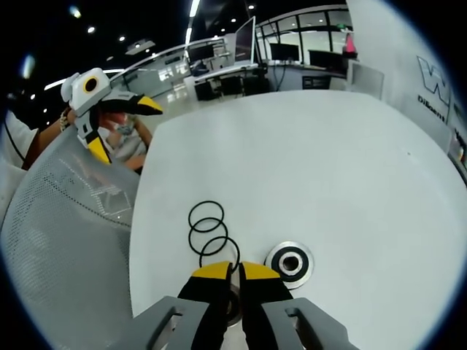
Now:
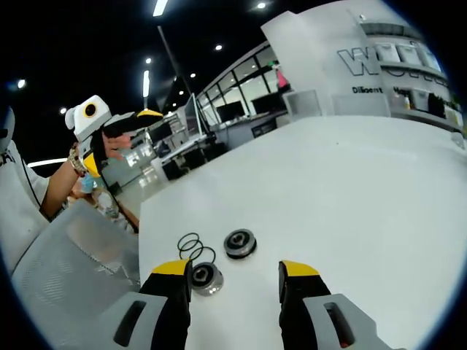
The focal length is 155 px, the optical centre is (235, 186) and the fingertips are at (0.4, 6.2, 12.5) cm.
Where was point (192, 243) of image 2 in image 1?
[211, 223]
